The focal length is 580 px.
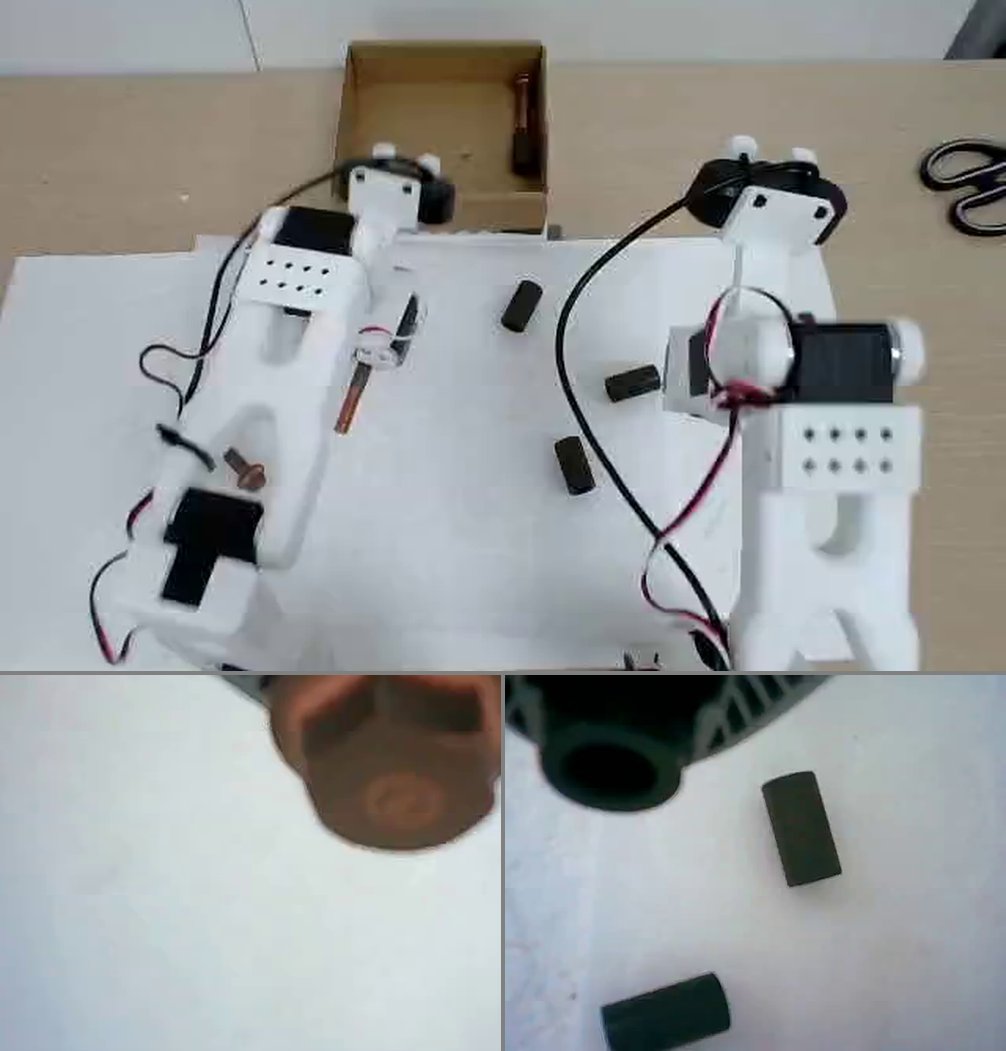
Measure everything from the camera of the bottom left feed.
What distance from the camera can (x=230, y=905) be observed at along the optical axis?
0.611 feet

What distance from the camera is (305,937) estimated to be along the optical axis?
193 mm

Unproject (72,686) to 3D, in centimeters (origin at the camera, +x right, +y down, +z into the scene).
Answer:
(-4.6, -4.6, 15.0)

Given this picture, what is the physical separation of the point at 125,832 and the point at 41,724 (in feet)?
0.126

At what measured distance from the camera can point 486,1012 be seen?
0.689ft

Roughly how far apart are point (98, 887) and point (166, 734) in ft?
0.183

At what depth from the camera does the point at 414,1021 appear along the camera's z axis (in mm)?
212

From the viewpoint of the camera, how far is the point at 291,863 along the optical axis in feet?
0.585

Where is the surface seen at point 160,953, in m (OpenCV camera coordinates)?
(-0.030, 0.030, 0.196)

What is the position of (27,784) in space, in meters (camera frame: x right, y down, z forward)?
(-0.063, -0.022, 0.164)

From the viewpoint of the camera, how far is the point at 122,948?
0.195 meters

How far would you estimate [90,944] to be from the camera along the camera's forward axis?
0.194m

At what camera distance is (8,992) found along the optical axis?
20.4 cm

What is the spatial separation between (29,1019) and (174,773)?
0.365 ft

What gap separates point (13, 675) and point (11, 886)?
0.067 meters

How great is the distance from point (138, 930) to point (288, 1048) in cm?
7.4

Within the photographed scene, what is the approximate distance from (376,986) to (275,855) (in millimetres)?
63

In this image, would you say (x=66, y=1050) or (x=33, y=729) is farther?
(x=66, y=1050)

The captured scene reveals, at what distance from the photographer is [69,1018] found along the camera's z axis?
0.211m
